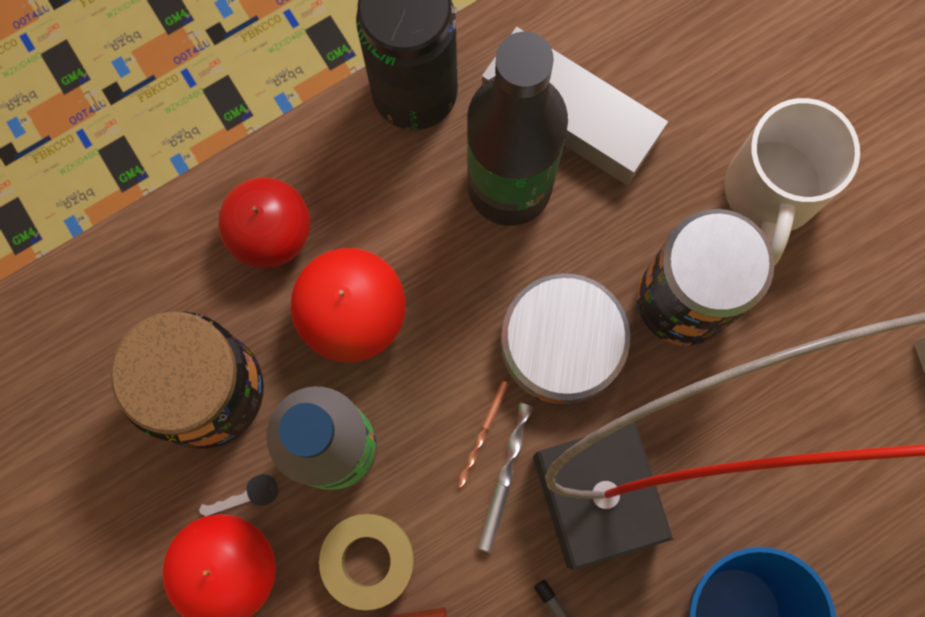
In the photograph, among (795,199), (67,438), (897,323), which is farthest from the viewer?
(67,438)

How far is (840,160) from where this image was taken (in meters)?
0.79

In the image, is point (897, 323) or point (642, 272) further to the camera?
point (642, 272)

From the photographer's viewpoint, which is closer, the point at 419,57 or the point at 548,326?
the point at 419,57

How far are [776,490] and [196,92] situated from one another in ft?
4.16

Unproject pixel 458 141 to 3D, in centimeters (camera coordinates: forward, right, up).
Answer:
(85.4, -0.3, 11.9)

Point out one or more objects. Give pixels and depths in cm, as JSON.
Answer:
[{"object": "mug", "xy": [794, 162], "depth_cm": 84.5}]

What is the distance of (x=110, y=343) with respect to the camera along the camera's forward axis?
829mm

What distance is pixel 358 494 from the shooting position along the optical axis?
2.656 ft

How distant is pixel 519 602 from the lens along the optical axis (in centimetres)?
79.6

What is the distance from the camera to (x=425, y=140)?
854 millimetres

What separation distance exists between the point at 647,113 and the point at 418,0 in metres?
0.19

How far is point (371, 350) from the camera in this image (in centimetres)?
78.0

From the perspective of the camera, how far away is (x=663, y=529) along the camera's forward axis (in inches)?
29.28

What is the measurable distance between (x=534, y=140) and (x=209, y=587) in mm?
334

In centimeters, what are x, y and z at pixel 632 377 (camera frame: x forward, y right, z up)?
(82.3, 11.6, -4.7)

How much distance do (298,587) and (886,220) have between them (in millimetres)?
476

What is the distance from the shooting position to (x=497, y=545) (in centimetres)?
80.3
